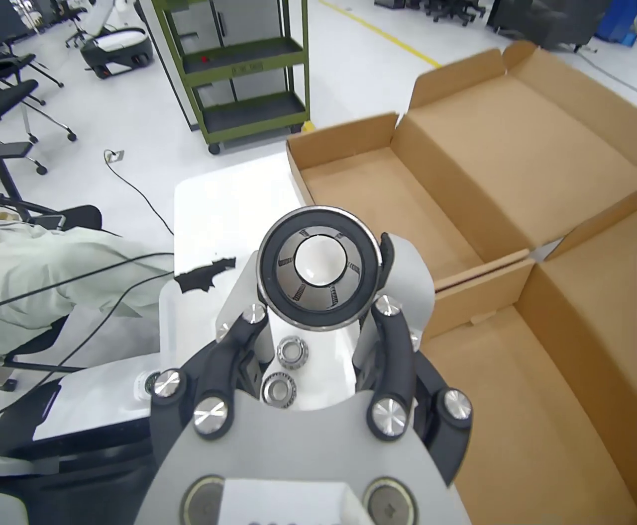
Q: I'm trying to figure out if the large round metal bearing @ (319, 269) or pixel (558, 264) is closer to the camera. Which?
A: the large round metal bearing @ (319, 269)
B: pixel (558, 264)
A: A
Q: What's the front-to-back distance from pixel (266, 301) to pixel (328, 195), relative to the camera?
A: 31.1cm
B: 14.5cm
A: A
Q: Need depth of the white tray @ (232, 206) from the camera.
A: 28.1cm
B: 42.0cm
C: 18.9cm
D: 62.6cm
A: B
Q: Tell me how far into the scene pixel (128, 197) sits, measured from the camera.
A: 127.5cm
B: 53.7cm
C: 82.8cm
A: A
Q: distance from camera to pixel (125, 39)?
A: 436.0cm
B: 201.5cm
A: B
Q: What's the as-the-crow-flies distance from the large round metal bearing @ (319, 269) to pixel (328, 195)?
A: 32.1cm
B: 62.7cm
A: A
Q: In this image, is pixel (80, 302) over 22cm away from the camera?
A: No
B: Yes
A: B
